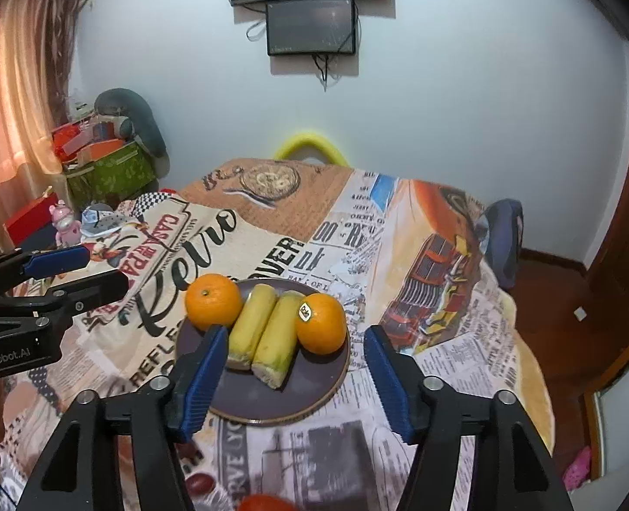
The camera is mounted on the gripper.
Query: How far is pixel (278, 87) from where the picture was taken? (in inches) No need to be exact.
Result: 44 inches.
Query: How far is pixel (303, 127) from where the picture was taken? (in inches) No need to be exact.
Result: 48 inches.
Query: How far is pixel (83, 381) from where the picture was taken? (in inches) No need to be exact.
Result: 8 inches.
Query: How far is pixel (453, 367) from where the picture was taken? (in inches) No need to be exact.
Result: 10 inches.
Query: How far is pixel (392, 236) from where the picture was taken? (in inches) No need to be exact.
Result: 17 inches.
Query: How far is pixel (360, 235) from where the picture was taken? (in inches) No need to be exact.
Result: 18 inches.
